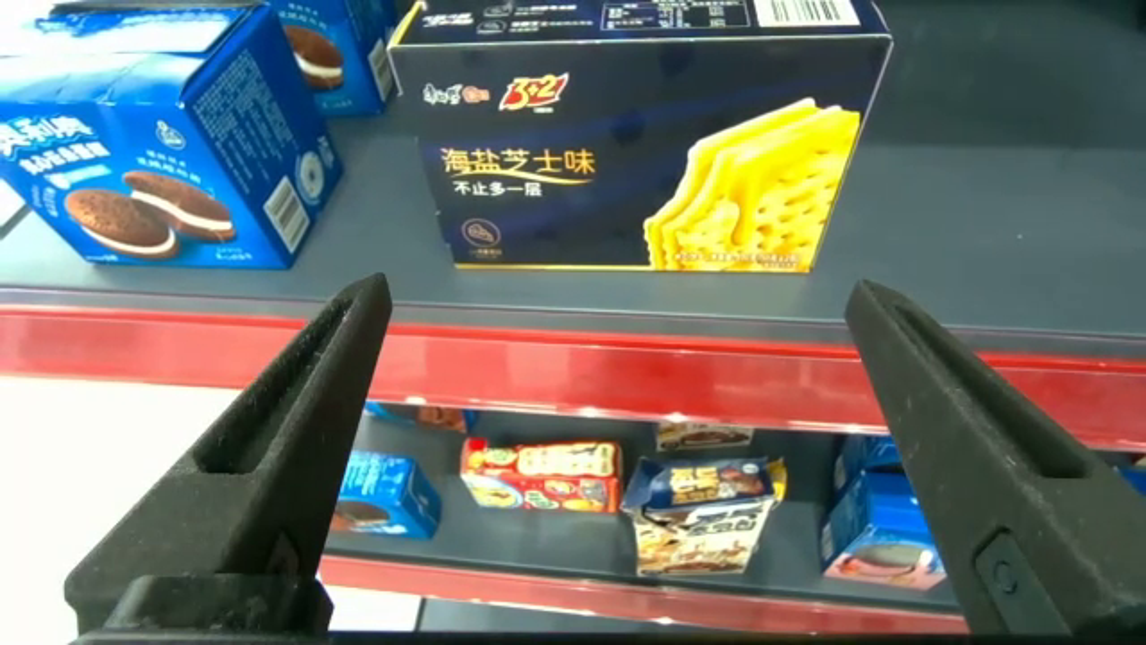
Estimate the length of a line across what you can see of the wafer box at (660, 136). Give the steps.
Real span ≈ 15.3 cm
Opposite edges: (419, 136), (858, 136)
Span in the image = 858 - 419 = 439 px
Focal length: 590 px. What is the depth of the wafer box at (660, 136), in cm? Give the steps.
Distance from the camera = focal length * real span / span in the image = 590 * 15.3 / 439 = 20.6 cm
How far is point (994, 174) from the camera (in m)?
0.286
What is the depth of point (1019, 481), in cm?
7.4
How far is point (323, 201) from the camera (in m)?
0.293
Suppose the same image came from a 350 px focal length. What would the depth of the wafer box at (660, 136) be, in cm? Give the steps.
Distance from the camera = focal length * real span / span in the image = 350 * 15.3 / 439 = 12.2 cm
